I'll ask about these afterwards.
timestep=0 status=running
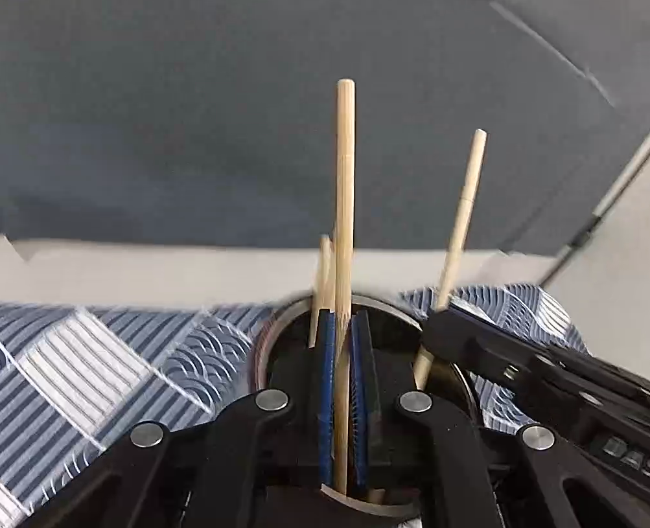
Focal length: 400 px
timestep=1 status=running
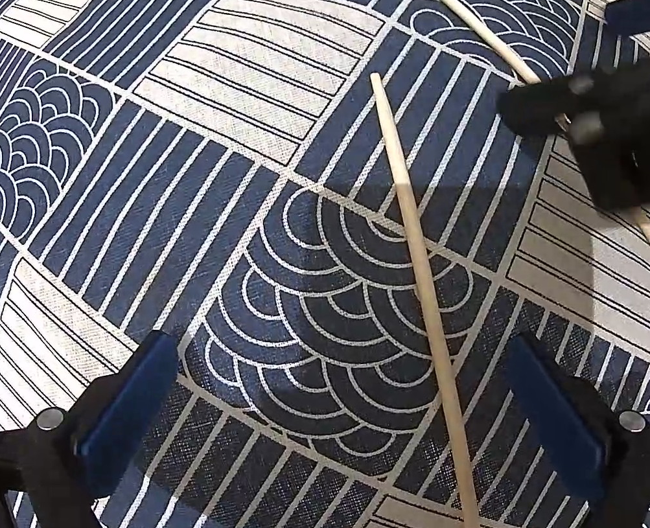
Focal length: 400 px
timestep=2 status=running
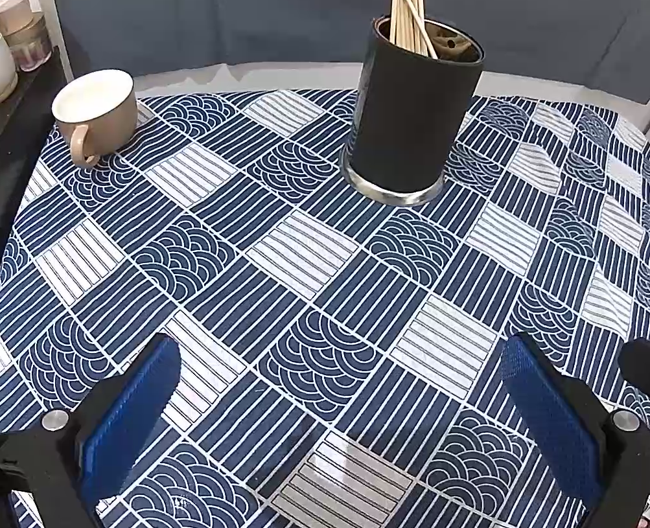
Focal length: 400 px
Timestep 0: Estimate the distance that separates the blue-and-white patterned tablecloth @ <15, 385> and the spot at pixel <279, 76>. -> 29.0 centimetres
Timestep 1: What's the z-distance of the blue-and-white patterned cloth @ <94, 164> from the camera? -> 13.0 centimetres
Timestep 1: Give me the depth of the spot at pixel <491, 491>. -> 10.6 centimetres
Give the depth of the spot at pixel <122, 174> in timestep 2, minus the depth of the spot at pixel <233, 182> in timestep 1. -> 26.2 centimetres
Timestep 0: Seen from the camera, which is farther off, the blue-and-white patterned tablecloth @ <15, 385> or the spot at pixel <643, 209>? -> The spot at pixel <643, 209>
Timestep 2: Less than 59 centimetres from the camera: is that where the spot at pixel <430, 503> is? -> Yes
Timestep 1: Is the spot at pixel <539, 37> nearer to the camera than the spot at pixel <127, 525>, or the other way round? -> The spot at pixel <127, 525>
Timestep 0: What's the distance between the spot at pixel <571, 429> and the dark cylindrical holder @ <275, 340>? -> 11.0 centimetres
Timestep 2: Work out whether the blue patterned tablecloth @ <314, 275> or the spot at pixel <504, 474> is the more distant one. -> The blue patterned tablecloth @ <314, 275>
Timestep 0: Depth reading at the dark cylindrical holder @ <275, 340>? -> 15.0 centimetres
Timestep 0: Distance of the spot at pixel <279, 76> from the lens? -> 25.8 centimetres
